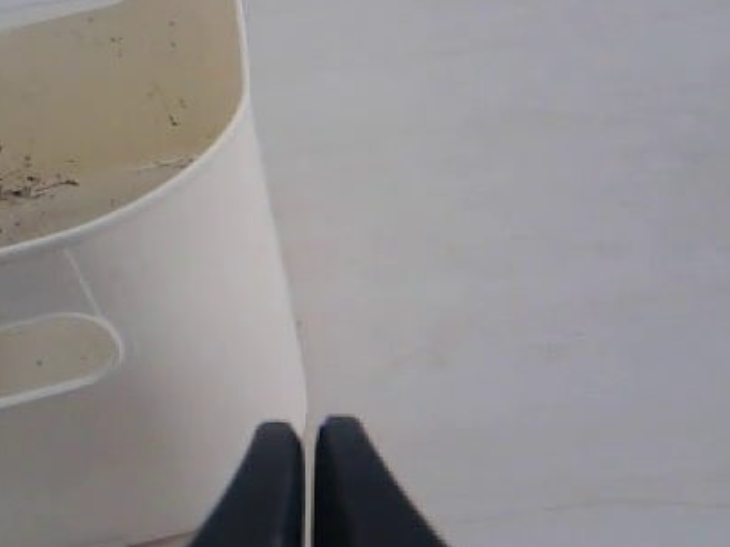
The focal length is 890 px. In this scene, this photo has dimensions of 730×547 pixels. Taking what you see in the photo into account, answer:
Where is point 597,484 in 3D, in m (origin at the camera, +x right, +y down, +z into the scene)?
(0.075, 0.068, 0.299)

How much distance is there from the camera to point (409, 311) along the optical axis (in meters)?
0.367

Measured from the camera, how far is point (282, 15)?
586 millimetres

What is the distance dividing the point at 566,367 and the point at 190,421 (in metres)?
0.149

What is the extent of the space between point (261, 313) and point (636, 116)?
261 mm

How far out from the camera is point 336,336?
36.2 centimetres

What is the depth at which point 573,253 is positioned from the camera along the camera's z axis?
38.0 centimetres

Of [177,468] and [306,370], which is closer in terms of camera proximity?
[177,468]

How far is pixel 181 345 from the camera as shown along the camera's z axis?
0.760 ft

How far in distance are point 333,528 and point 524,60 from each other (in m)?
0.441

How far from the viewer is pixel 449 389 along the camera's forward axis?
33.6 cm

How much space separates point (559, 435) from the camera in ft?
1.032

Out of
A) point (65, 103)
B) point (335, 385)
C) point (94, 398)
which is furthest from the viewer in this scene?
point (65, 103)

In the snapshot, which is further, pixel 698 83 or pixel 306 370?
pixel 698 83

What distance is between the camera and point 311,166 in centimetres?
45.2

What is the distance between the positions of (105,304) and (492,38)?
370 mm

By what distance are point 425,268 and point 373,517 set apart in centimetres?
29.7

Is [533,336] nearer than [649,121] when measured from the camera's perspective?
Yes

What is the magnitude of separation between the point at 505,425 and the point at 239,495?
23.6cm

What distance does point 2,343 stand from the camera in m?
0.382

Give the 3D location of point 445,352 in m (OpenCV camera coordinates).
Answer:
(0.031, 0.031, 0.348)

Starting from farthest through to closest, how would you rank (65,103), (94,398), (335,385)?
(65,103)
(335,385)
(94,398)

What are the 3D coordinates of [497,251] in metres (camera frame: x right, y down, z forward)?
(0.057, -0.009, 0.387)
